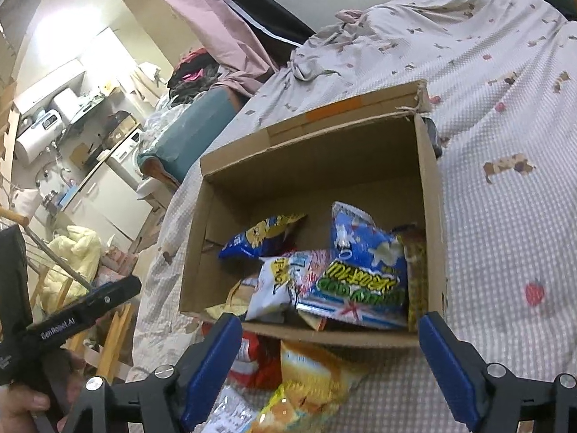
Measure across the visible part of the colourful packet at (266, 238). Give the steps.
Real span ≈ 10.6 cm
Edge pixels: (220, 259), (295, 226)
Apparent span = √((295 − 220)² + (259 − 226)²) = 82 px
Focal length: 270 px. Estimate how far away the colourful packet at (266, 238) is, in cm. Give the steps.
Distance = focal length × real span / apparent span = 270 × 10.6 / 82 = 34.9 cm
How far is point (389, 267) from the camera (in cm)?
23.7
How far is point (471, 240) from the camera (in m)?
0.264
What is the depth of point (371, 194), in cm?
31.5
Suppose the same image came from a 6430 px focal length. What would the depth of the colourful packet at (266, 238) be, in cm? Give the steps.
Distance = focal length × real span / apparent span = 6430 × 10.6 / 82 = 831.2 cm
